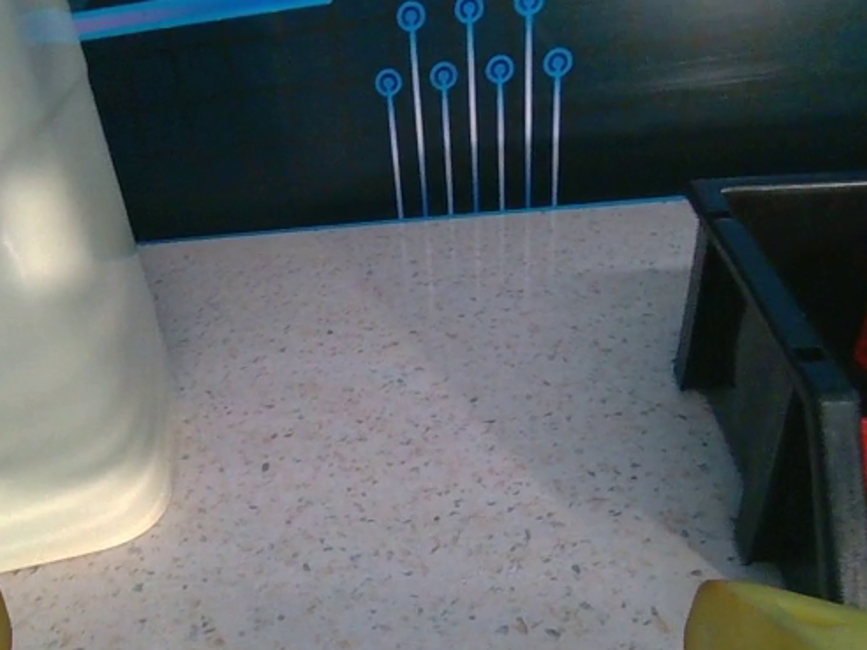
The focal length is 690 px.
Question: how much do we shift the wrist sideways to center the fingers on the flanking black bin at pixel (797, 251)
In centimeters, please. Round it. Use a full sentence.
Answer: Centering the tool tip on the flanking black bin at pixel (797, 251) calls for a sideways translation of 17cm to the right.

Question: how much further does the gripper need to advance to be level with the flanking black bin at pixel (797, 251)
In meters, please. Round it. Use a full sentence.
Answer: The along-axis distance from the fingertips to the flanking black bin at pixel (797, 251) works out to 0.19m.

